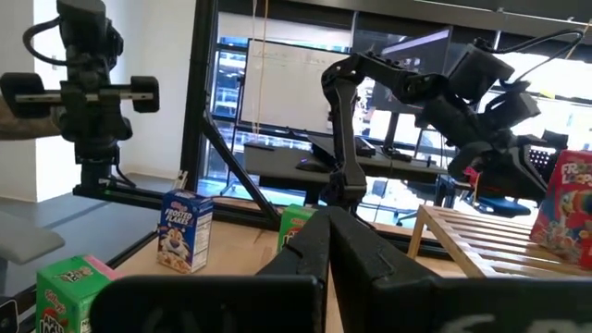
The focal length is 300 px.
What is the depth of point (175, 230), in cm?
48.7
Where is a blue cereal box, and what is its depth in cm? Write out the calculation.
Location: (186, 214)
Edges: (158, 228), (209, 234)
Apparent span = sqrt((209 - 158)**2 + (234 - 228)**2) = 51 px
Real span ~ 8.6 cm
Distance = focal length * real span / apparent span = 300 * 8.6 / 51 = 50.6 cm
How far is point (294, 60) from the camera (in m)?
3.210
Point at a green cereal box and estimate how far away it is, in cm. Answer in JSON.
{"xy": [72, 278], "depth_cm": 25.9}
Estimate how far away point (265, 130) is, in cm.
334.3
